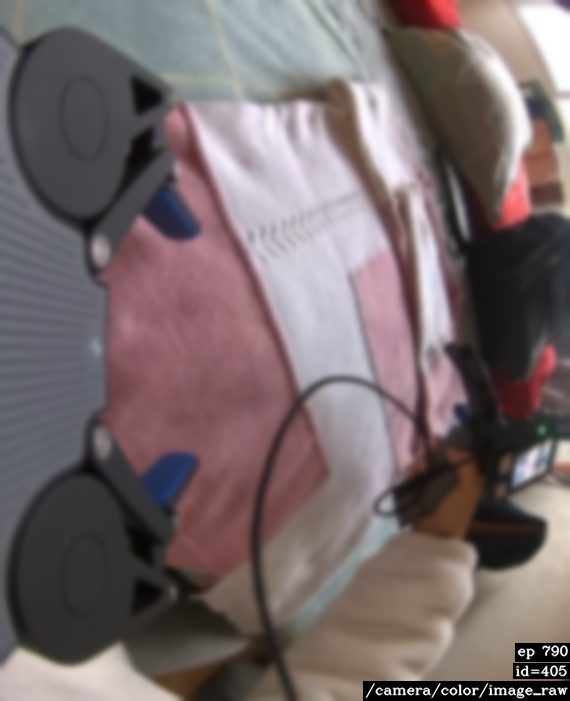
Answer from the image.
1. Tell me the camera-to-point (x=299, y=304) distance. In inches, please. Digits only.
8.8
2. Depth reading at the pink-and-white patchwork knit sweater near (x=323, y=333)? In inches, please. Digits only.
9.7
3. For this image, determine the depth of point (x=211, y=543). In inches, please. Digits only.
7.8
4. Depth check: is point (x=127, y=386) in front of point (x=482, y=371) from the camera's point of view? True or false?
true
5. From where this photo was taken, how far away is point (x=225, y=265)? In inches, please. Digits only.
7.1
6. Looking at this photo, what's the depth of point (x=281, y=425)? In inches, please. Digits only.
8.8
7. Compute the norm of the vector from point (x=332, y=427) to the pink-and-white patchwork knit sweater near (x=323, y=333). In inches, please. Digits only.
3.1
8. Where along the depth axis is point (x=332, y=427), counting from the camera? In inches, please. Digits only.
10.3
